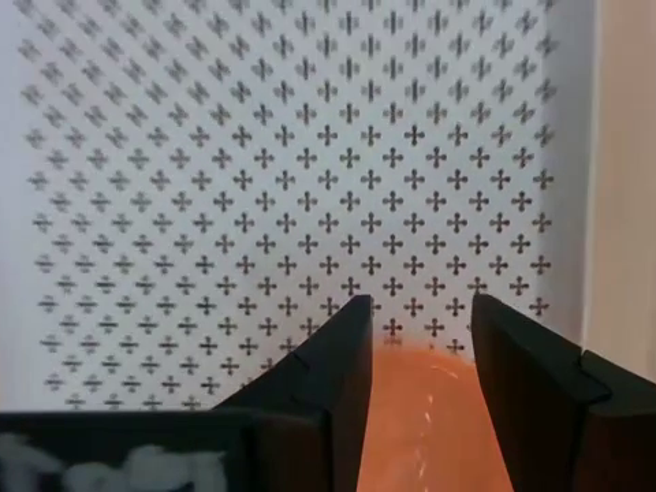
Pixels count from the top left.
- how to center the jaws on the tray at x=297, y=163? left or right, up or down, how much
- 1.8 inches to the left and 1.0 inches up
- Distance from the jaw tips to the tray at x=297, y=163 along the approach axis?
- 2.8 inches
